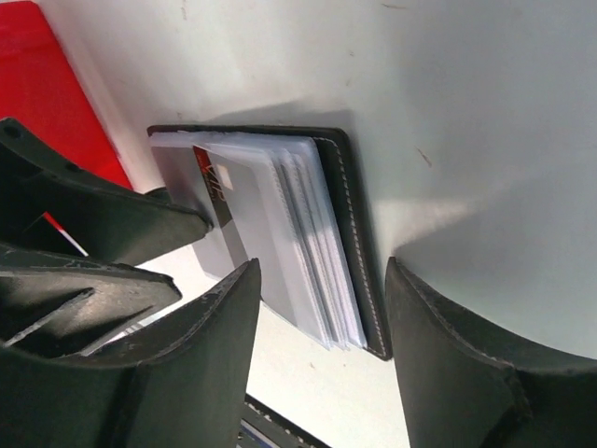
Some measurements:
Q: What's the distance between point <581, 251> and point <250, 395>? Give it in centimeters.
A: about 34.1 cm
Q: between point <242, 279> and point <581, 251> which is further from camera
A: point <242, 279>
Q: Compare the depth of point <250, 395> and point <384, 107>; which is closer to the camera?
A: point <384, 107>
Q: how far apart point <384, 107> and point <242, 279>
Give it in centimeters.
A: about 6.6 cm
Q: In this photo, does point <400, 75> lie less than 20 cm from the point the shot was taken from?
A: yes
